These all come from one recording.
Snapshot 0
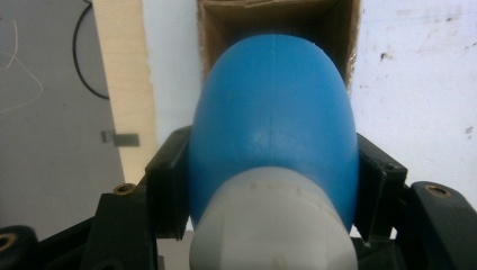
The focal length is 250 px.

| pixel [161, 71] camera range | 349 millimeters. |
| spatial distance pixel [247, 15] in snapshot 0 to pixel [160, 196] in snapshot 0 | 155 millimeters. |
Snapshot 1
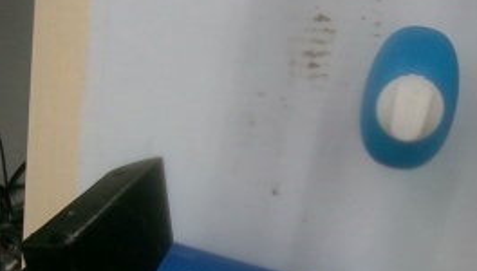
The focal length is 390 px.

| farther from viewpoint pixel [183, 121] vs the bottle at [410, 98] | Pixel [183, 121]. |
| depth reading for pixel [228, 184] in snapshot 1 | 428 millimeters. |
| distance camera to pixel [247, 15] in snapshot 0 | 181 millimeters. |
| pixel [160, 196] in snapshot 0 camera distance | 74 millimeters. |
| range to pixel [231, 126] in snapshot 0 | 75 millimeters. |
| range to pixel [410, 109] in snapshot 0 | 304 millimeters. |
